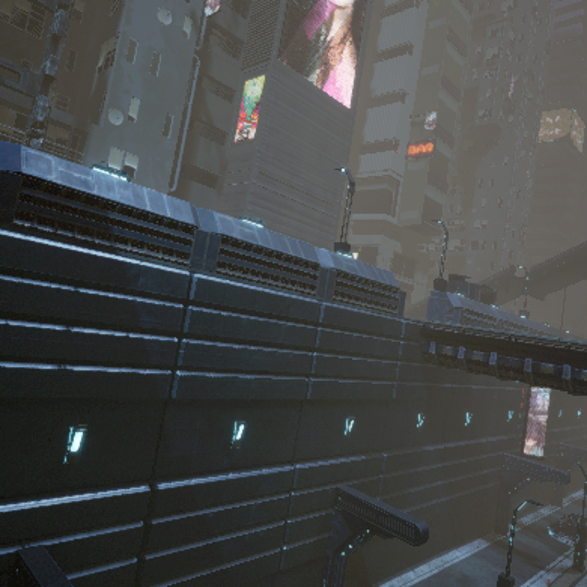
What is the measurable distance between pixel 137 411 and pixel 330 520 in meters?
10.4

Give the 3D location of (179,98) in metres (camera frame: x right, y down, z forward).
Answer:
(-6.68, -11.39, 26.92)

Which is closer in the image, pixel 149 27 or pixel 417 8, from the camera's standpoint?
pixel 149 27

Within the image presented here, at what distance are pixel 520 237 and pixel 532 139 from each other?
48.8 feet

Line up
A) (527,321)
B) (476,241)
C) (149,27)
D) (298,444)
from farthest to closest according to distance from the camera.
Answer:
(476,241) > (527,321) > (149,27) > (298,444)

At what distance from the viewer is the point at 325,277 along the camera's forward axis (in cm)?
1877

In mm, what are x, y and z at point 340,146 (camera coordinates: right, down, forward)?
(3395, -11050, 35935)

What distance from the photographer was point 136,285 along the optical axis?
12.2m

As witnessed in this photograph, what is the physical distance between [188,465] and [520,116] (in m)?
72.3

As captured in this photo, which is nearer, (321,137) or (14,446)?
(14,446)

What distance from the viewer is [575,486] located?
1897 inches

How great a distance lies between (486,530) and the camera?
1282 inches

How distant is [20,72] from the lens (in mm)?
18905

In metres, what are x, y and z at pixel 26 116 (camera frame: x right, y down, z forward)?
(-12.99, -8.60, 21.75)

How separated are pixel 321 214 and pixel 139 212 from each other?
76.6 ft

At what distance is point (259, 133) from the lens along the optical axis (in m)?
29.6

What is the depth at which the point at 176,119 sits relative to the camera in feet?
88.3

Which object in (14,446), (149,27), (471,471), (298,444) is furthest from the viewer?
(471,471)

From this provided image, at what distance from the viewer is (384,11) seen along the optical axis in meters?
61.0

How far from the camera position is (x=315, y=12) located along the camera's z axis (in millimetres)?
69703

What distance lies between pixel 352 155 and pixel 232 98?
30924mm

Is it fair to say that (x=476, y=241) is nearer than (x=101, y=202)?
No

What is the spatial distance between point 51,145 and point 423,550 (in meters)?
28.0
